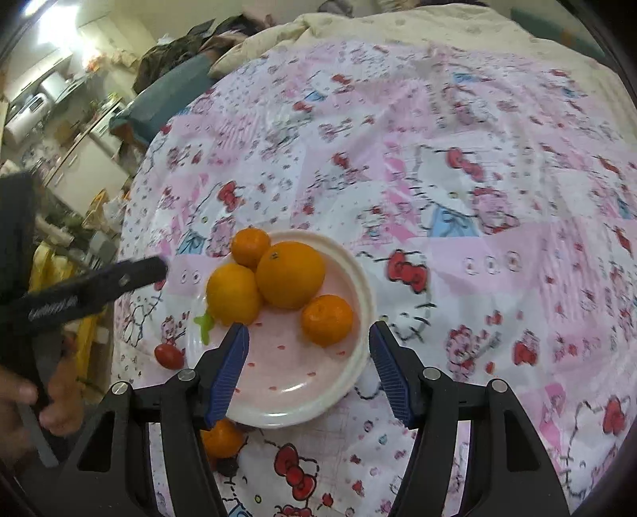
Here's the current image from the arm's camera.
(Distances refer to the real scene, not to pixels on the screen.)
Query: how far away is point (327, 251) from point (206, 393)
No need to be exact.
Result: 7 in
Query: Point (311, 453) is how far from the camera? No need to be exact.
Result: 7 in
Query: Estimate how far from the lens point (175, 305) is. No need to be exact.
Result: 11 in
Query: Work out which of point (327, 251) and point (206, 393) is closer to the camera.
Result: Point (206, 393)
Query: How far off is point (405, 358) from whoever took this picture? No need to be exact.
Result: 3 in
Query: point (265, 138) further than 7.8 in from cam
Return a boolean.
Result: True
